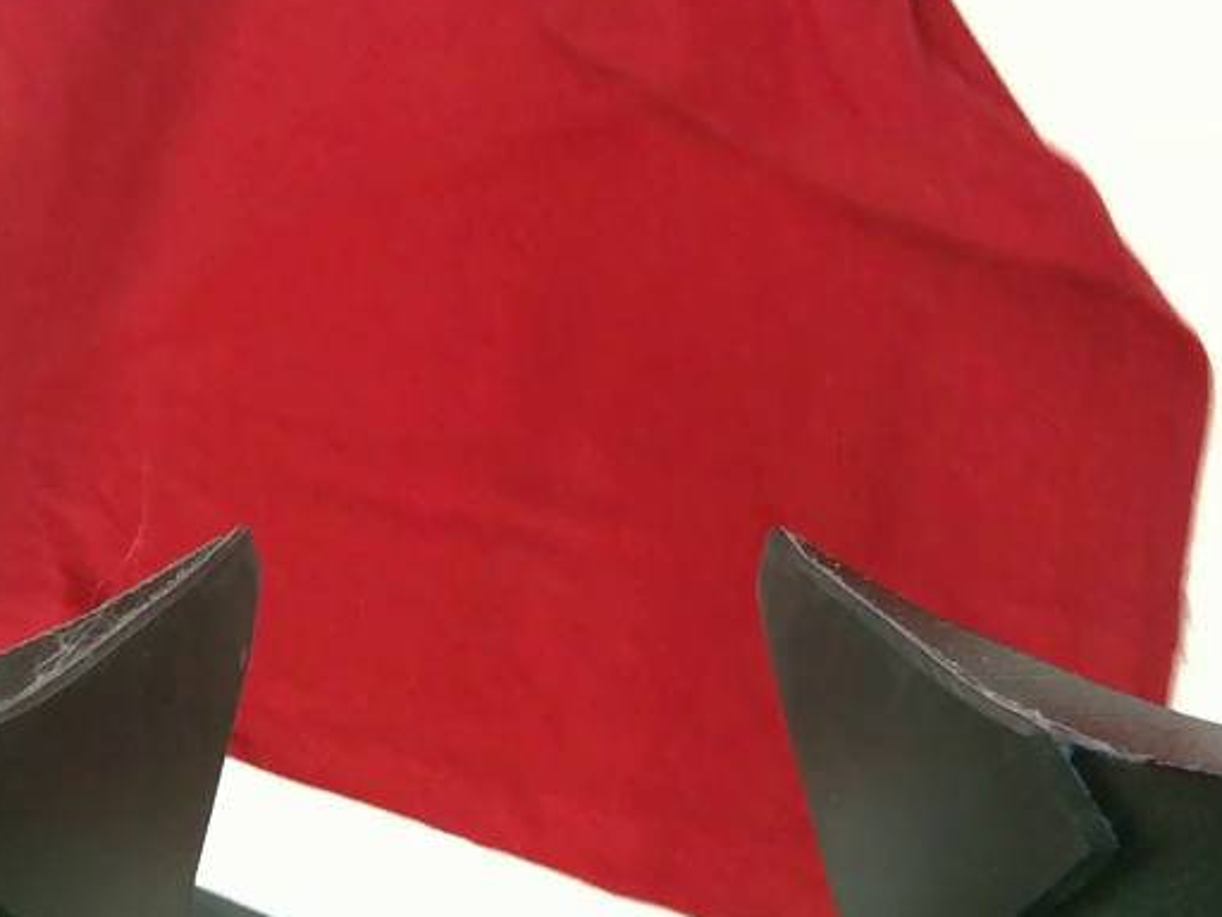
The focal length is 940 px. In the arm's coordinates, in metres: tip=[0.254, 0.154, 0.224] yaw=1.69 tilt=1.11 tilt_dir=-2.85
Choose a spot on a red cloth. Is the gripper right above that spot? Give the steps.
Red cloth: pixel (516, 235)
Going straight down, the gripper lands at: (698, 599)
Gap right in the image: about -0.067 m
Gap up in the image: about 0.150 m
Image right, in the arm's axes = (cos(yaw), sin(yaw)) = (cos(1.69), sin(1.69)) = (-0.119, 0.993)
Image up, in the arm's axes = (-sin(yaw), cos(yaw)) = (-0.993, -0.119)
Move = gap right * image right + gap up * image up = -0.067 * (-0.119, 0.993) + 0.150 * (-0.993, -0.119) = (-0.141, -0.084) m
Goal = tip + move = (0.254, 0.154) + (-0.141, -0.084) = (0.113, 0.070) m
Distance to move = sqrt((-0.141)^2 + (-0.084)^2) = 0.164 m
Lined up (within 0.02 m)? 0.164 >= 0.02, so no
